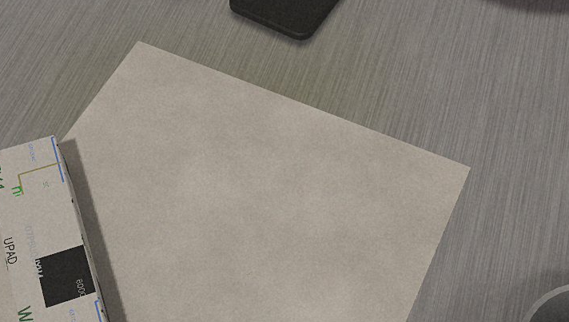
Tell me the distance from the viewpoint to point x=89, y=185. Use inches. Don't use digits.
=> Twenty-one inches
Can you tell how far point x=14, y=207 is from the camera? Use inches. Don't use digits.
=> Nineteen inches
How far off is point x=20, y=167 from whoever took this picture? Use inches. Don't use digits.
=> Nineteen inches
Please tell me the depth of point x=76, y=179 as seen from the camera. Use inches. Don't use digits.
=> Twenty-one inches
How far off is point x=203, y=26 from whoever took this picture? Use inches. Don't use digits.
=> Twenty-four inches
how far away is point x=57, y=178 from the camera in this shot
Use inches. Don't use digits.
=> Nineteen inches
